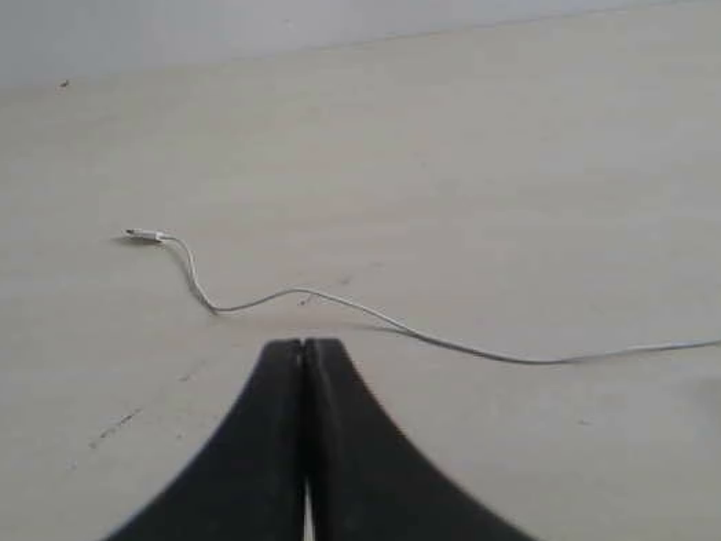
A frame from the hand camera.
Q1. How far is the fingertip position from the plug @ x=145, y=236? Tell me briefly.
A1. My estimate: 36.0 centimetres.

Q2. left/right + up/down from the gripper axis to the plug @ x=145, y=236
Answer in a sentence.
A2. It's 10.4 centimetres to the left and 10.8 centimetres down in the gripper's frame.

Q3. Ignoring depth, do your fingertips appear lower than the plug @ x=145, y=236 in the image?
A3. Yes.

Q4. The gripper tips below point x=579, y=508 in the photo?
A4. No.

